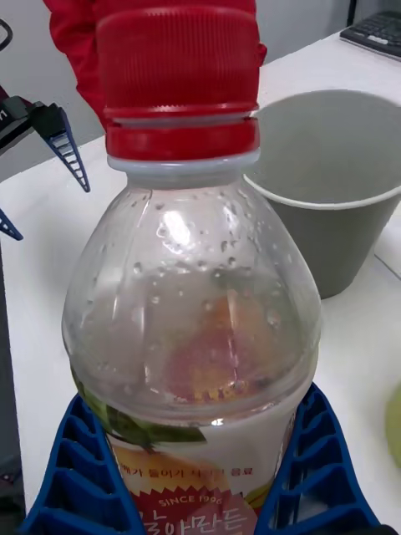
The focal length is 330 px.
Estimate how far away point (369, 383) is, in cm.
41.7
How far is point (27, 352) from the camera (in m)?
0.524
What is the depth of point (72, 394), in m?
0.475
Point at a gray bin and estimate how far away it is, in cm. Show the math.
Pixel: (335, 184)
Endpoints: (322, 90), (322, 298)
Span in the image = 298 - 90 = 208 px
True span ≈ 28.2 cm
Depth = focal length × true span / span in the image = 330 × 28.2 / 208 = 44.7 cm
